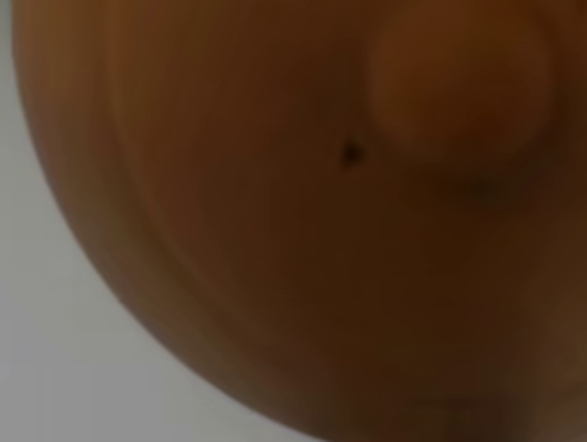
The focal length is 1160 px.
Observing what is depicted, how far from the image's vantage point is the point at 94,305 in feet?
0.802

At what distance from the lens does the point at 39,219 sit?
0.237 meters

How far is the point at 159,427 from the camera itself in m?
0.257

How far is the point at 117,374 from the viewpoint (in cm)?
25.1

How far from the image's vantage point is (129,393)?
25.3 cm

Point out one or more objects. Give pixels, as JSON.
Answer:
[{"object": "brown teapot", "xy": [456, 94]}]

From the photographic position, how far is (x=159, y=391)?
254 mm

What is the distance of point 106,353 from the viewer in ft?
0.817
